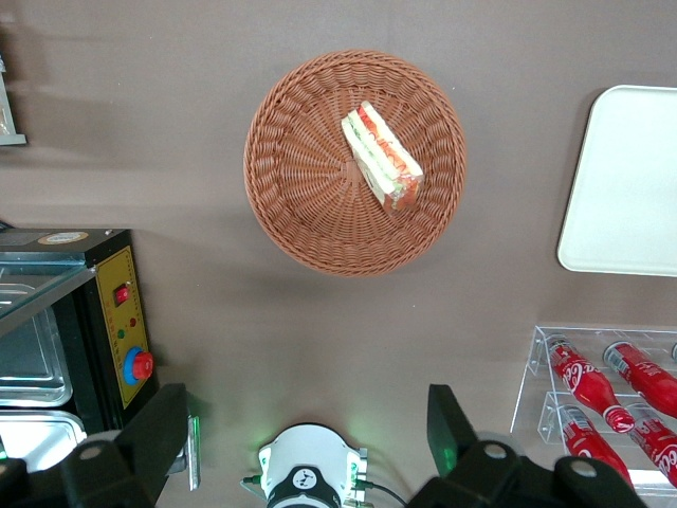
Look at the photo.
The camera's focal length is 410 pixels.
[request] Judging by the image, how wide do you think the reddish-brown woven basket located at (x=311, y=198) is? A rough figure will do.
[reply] Approximately 29cm.
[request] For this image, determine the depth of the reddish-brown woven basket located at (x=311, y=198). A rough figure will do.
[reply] Somewhere near 60cm.
